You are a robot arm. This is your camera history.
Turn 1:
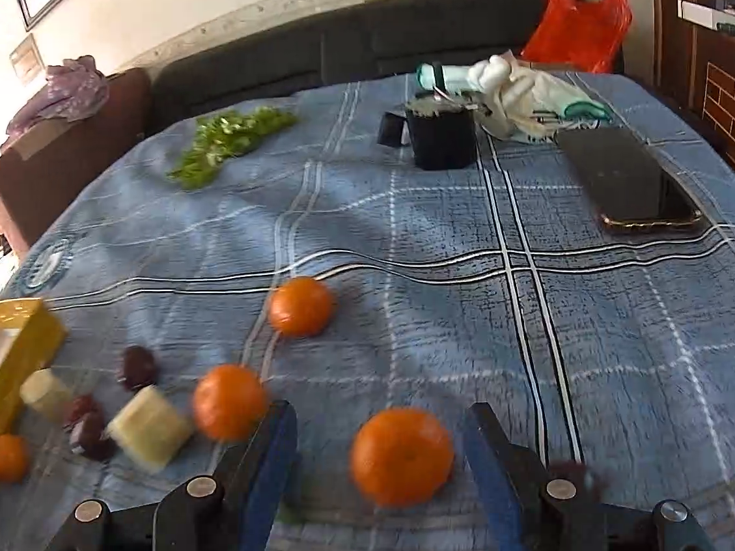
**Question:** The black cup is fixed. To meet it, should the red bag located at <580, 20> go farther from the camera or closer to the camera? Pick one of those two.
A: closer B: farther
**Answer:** A

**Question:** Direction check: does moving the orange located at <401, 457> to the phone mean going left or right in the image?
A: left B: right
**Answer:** B

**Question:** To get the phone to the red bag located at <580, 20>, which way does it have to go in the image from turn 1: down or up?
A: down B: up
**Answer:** B

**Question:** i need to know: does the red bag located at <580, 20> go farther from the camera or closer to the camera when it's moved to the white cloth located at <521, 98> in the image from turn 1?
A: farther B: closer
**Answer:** B

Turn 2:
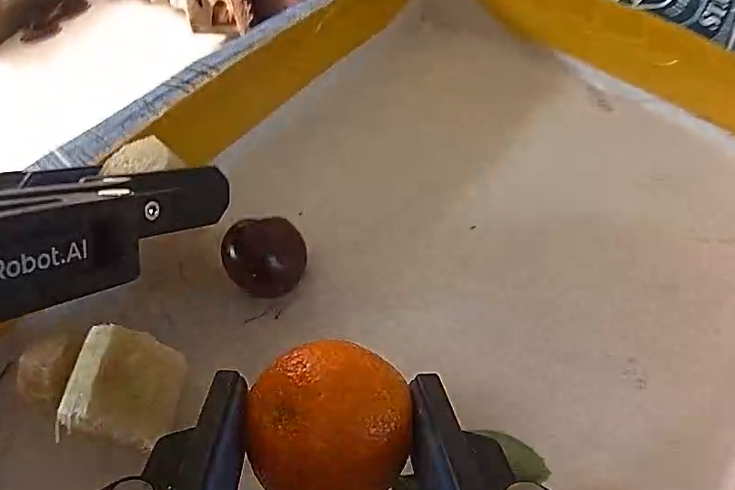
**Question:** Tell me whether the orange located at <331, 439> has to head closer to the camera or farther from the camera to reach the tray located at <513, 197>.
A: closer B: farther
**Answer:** B

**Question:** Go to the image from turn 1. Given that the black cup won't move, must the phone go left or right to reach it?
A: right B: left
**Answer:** B

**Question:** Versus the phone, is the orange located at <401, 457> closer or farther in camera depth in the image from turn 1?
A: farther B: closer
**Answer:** B

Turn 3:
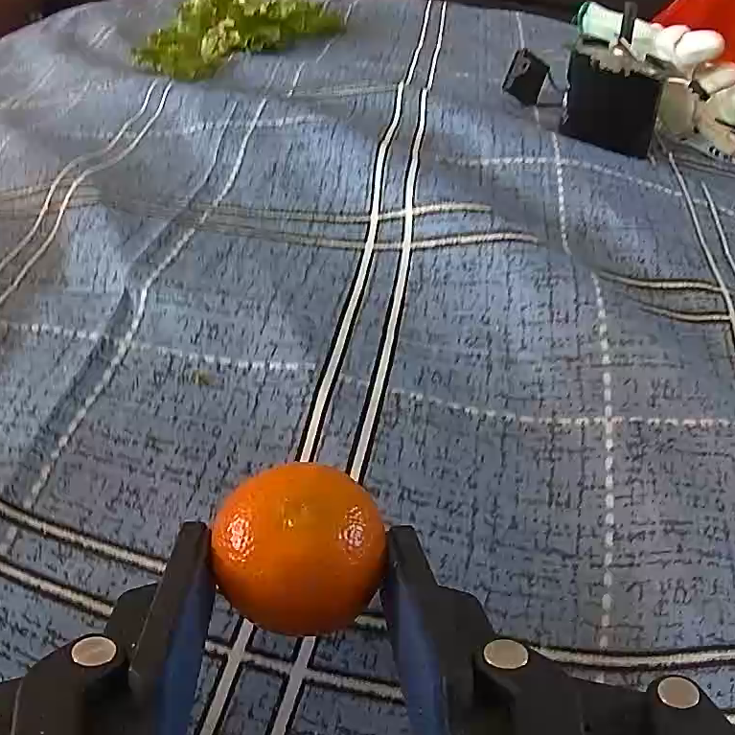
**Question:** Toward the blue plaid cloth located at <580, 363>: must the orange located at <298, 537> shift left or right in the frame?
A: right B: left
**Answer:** A

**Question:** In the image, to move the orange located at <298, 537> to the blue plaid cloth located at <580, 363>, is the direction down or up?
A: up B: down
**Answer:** A

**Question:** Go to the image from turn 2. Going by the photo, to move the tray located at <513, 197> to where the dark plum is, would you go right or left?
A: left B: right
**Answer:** A

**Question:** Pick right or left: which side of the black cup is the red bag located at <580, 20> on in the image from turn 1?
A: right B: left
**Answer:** A

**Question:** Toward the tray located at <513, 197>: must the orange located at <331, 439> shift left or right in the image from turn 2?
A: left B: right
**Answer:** B

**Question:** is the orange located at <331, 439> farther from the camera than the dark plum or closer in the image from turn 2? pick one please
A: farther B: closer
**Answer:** B

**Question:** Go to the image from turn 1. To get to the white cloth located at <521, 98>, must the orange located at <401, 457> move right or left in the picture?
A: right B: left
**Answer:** A

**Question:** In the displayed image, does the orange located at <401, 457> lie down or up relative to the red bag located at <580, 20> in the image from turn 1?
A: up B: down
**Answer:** B

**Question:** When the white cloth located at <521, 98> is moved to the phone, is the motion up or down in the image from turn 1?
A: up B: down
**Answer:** B

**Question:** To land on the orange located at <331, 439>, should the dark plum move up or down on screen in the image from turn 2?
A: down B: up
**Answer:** A

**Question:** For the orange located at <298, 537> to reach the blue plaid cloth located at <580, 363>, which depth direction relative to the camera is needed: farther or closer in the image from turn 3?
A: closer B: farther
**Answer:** B

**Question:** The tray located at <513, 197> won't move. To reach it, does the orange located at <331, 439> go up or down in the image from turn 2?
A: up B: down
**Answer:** A

